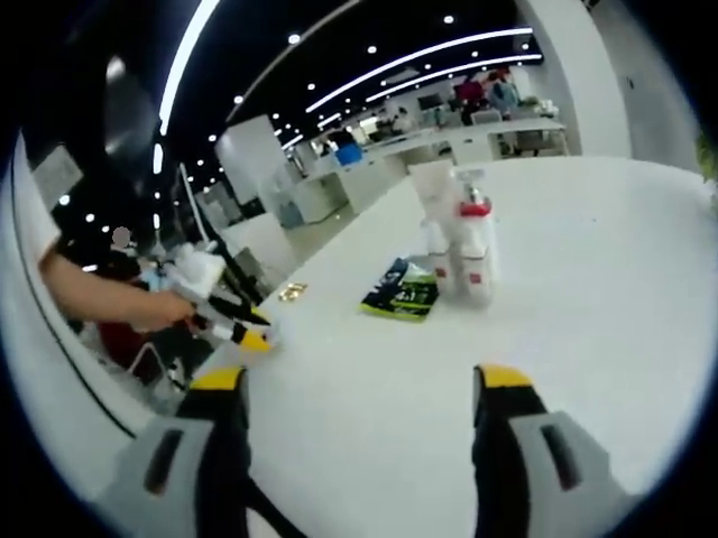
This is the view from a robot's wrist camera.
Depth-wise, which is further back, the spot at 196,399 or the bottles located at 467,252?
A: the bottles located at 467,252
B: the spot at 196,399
A
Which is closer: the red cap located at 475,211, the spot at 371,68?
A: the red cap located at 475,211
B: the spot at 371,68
A
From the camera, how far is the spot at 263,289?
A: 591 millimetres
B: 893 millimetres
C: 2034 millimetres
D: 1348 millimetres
C
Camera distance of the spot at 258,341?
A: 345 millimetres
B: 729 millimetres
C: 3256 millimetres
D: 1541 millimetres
A
